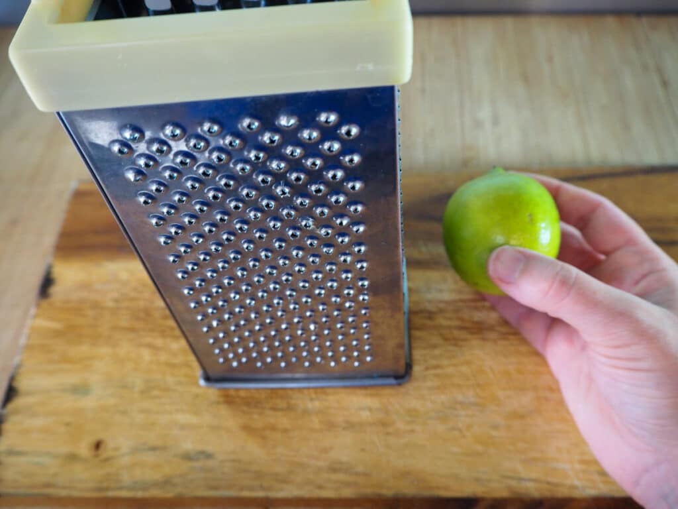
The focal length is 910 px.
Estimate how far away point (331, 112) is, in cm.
26.6
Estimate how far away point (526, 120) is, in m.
0.516
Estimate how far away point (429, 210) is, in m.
0.423
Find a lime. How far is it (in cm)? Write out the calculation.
Location: (498, 223)
Endpoints: (448, 252), (549, 193)
Span in pixels = √((549 - 448)² + (252 - 193)²) = 117 px
Real span ≈ 4.7 cm
Depth = focal length × real span / span in pixels = 910 × 4.7 / 117 = 36.6 cm
